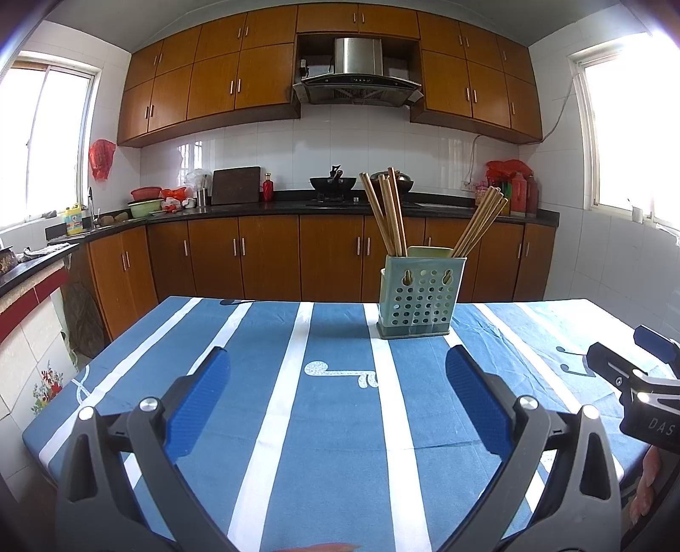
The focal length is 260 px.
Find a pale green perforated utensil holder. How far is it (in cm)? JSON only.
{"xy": [419, 284], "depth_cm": 39.8}
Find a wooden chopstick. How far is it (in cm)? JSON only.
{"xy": [372, 196], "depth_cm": 32.2}
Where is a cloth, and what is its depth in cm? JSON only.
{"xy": [338, 422], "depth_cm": 25.8}
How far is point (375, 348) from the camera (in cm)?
40.3
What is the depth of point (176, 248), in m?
1.548
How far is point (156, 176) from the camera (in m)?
1.919
